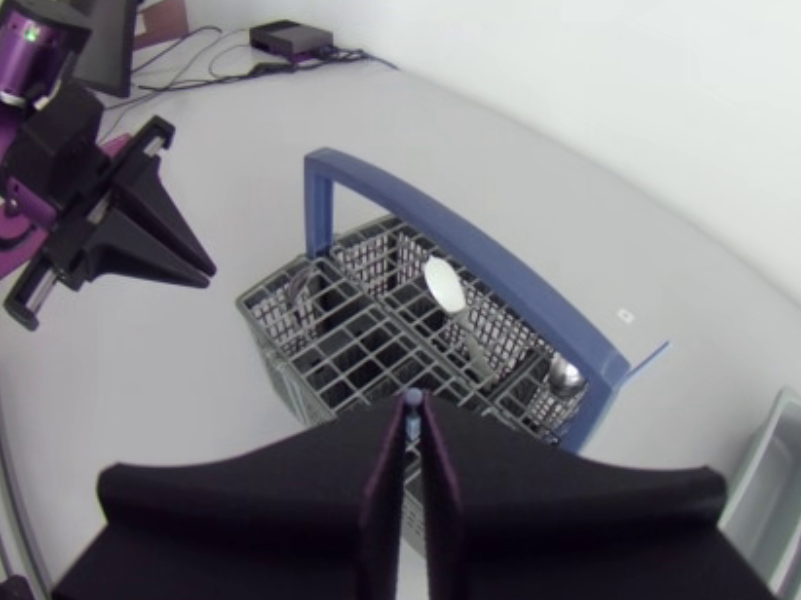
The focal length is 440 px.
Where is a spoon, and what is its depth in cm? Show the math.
Location: (443, 281)
Opposite edges: (430, 257), (491, 377)
Span in pixels = sqrt((491 - 430)^2 + (377 - 257)^2) = 135 px
Real span ≈ 8.4 cm
Depth = focal length * real span / span in pixels = 440 * 8.4 / 135 = 27.4 cm
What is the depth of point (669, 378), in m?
0.399
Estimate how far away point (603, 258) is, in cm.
51.4
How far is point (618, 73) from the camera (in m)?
0.568
